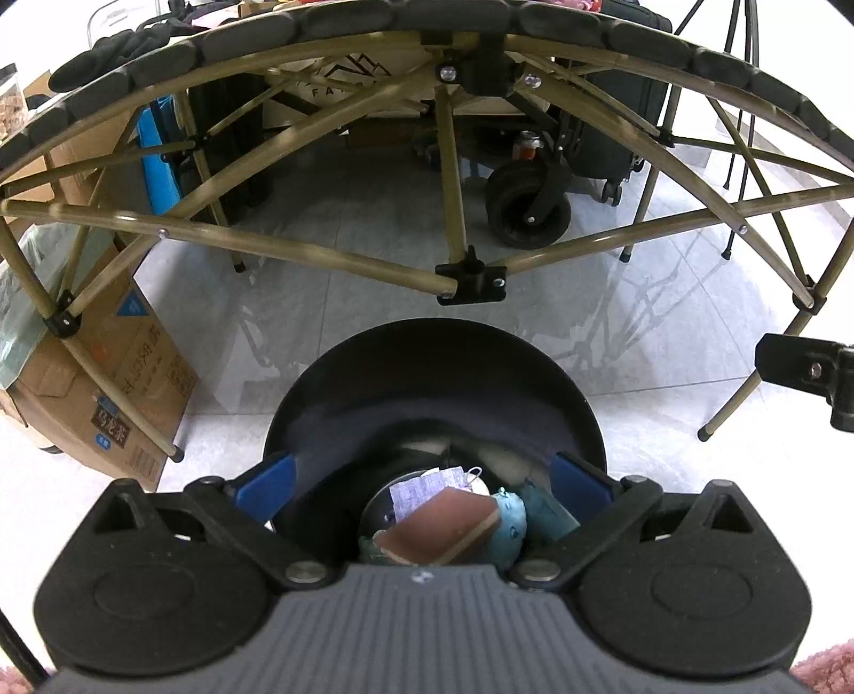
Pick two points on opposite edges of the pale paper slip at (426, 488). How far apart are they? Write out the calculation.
Physical span: about 8.7 cm
Opposite edges: (393, 504), (464, 472)
Span in pixels = sqrt((464 - 393)^2 + (504 - 472)^2) = 78 px
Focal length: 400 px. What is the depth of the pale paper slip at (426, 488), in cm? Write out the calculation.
Distance = focal length * physical span / span in pixels = 400 * 8.7 / 78 = 44.6 cm
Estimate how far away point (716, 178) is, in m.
1.128
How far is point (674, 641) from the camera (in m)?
0.036
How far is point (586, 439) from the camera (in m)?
0.249
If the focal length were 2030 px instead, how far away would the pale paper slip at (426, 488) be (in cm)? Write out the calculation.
Distance = focal length * physical span / span in pixels = 2030 * 8.7 / 78 = 226.4 cm
